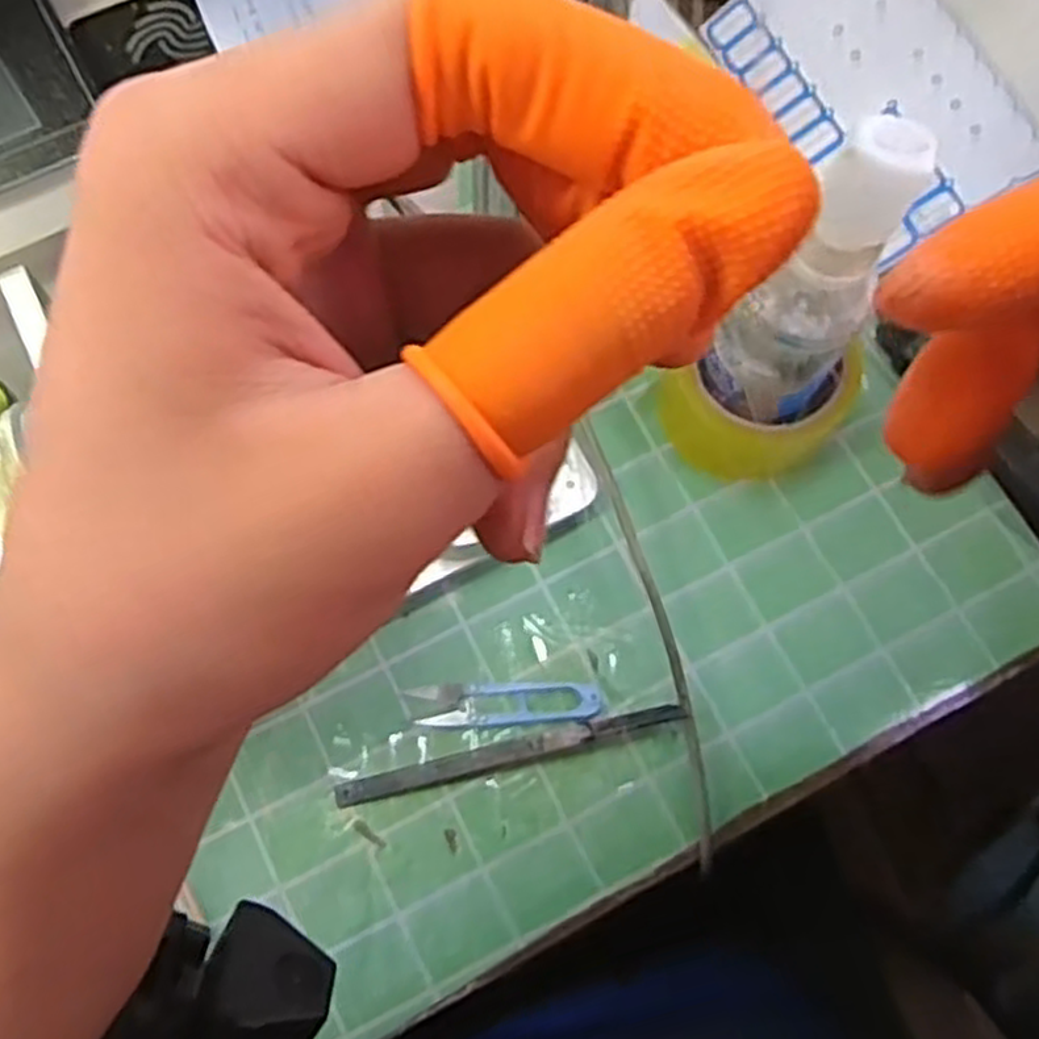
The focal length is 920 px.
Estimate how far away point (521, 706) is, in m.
0.48
